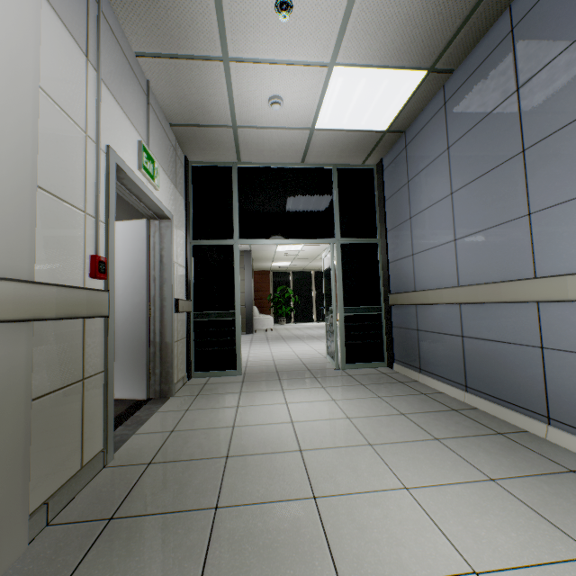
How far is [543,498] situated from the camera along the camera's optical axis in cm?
144

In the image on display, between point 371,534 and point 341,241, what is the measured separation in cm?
385

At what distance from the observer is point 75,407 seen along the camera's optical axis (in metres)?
1.62

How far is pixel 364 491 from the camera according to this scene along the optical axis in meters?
1.53

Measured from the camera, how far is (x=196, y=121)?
3.51 metres

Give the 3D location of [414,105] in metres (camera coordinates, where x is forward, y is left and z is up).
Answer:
(3.37, -1.48, 2.13)

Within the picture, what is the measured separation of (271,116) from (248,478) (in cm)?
365

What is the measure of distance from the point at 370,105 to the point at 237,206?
2.25 metres

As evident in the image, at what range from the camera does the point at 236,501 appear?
149 cm

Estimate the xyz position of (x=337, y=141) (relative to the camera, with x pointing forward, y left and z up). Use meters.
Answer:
(4.05, -0.69, 2.06)

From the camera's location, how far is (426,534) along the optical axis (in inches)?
48.7

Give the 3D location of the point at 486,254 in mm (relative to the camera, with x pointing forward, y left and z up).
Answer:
(2549, -1756, 299)

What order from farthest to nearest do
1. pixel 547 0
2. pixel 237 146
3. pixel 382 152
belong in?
pixel 382 152
pixel 237 146
pixel 547 0

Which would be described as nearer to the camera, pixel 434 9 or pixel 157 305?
pixel 434 9

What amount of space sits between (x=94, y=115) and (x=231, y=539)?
2.53 meters

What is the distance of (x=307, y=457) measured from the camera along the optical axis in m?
1.90

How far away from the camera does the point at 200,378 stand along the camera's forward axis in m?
4.20

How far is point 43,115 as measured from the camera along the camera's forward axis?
1.43 meters

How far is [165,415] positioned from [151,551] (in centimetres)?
168

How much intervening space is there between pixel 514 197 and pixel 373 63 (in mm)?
1796

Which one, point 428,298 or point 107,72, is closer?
point 107,72

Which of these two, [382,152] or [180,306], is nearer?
[180,306]

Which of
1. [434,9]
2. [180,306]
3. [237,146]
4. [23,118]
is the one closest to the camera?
[23,118]
